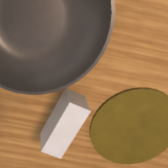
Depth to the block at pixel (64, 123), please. around 26.4 cm
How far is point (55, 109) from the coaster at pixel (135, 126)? around 9.6 cm
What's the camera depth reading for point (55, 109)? around 29.0 cm
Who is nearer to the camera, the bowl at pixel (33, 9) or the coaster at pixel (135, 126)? the bowl
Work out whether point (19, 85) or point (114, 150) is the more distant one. point (114, 150)
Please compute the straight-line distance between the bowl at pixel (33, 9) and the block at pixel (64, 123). around 11.4 cm
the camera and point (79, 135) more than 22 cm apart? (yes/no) yes
